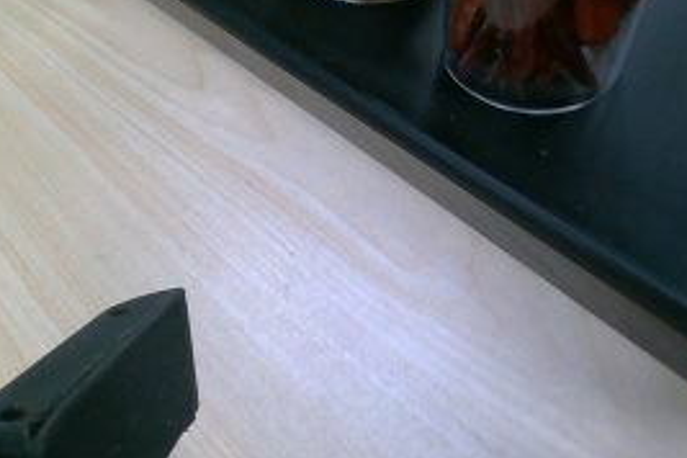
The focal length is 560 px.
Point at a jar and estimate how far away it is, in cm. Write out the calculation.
Location: (541, 21)
Opposite edges: (446, 39), (629, 39)
Size in the image = 629 - 446 = 183 px
True size ≈ 5.9 cm
Depth = focal length · true size / size in the image = 560 · 5.9 / 183 = 18.1 cm
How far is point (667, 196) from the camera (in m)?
0.170
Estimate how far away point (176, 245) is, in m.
0.174
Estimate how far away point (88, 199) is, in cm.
18.4
